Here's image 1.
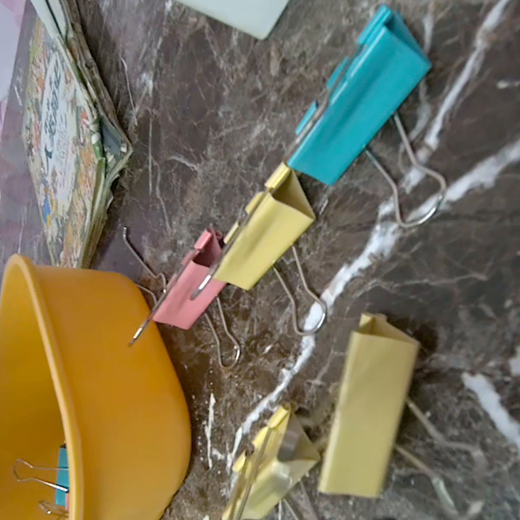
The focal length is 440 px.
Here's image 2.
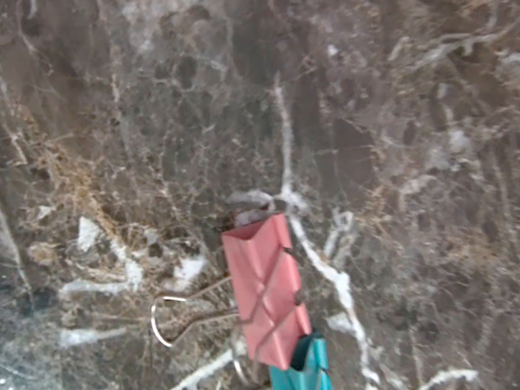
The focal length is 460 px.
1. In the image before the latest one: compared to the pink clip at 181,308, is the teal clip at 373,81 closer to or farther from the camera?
Closer
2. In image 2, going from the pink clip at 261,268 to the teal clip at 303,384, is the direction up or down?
Down
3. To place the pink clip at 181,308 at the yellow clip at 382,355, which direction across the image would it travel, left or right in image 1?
Right
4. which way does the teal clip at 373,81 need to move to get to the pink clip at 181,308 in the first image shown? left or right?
Left
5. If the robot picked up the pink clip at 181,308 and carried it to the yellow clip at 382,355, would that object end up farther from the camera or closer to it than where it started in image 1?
Closer
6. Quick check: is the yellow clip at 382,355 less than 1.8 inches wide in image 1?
Yes
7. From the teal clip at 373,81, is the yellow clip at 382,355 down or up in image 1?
Down
